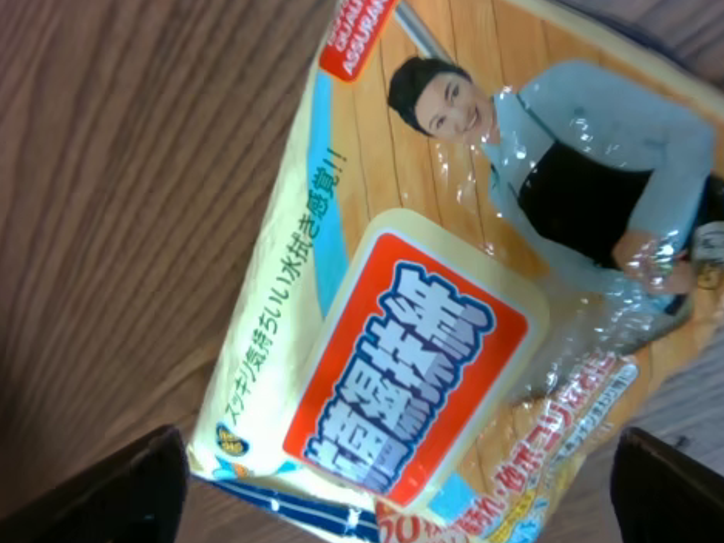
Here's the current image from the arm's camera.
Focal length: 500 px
[request] camera to the surface at [642, 417] longer than camera to the packet at [446, 304]?
[reply] yes
[request] Which object, the surface at [287, 403] or the surface at [568, 244], has more distance to the camera?
[reply] the surface at [287, 403]
[request] depth of the surface at [131, 114]
[reply] 19.1cm
